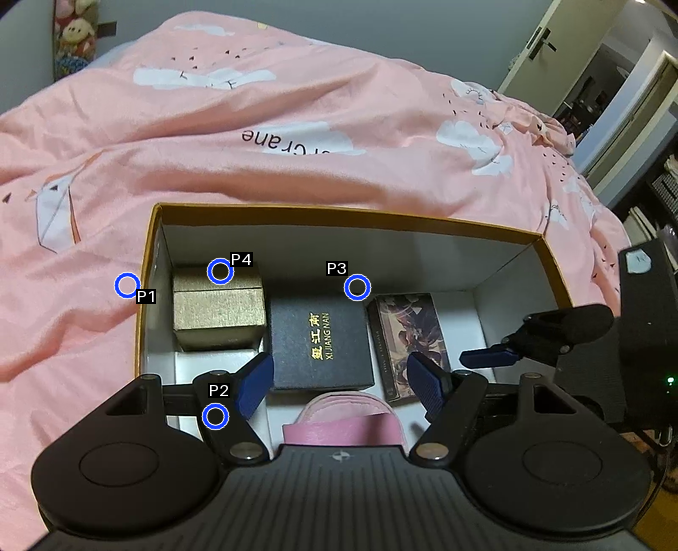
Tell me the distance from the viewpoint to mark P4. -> 19.1 cm
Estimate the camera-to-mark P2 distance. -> 7.4 cm
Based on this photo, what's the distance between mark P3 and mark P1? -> 18.5 cm
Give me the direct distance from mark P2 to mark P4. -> 13.2 cm
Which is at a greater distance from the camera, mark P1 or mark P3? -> mark P3
